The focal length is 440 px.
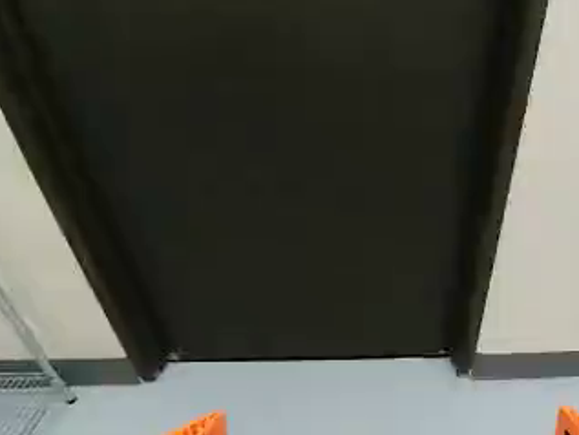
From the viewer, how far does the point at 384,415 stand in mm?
1042

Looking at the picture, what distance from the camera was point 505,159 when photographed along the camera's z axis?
896mm

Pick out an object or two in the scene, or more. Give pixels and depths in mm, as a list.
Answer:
- door (273, 139): 1041 mm

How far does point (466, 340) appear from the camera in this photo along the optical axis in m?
1.07

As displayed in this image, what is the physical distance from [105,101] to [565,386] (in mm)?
1307

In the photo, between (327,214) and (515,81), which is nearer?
(515,81)

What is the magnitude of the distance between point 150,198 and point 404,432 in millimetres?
843

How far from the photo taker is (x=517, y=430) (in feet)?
3.05

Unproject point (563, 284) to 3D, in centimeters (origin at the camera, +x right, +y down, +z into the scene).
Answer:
(68.8, 15.4, 99.2)

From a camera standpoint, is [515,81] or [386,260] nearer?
[515,81]

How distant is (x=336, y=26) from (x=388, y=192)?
1.120ft

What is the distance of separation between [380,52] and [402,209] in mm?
332

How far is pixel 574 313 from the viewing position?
1.02m

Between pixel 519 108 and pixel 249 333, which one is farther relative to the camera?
pixel 249 333

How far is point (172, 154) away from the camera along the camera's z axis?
1.10 metres

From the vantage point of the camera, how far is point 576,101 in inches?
32.81

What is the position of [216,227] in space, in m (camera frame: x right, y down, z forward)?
(-0.177, 0.033, 1.176)

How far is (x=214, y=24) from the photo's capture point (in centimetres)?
94.7
